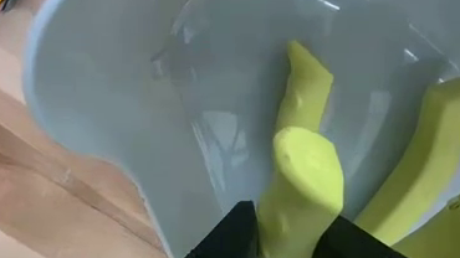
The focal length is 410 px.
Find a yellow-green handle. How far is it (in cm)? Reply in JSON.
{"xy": [296, 213], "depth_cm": 8.1}
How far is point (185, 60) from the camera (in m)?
0.14
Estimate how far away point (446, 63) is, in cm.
14.4
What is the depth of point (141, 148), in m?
0.16
